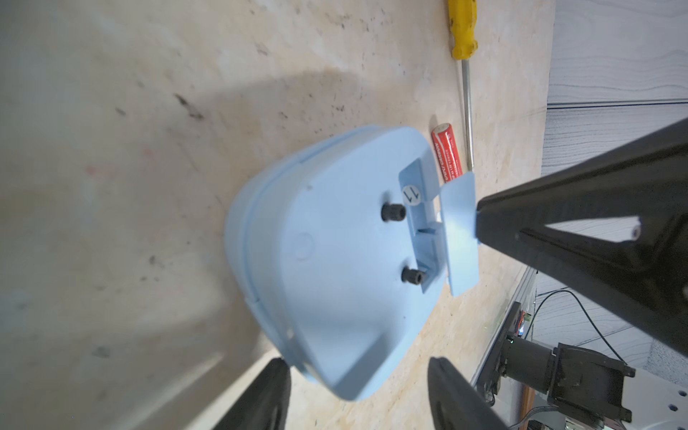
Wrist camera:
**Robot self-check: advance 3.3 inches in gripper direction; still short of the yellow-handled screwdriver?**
yes

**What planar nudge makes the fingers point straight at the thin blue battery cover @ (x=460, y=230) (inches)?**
2 to the right and 2 up

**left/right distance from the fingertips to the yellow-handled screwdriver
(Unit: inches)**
3 to the right

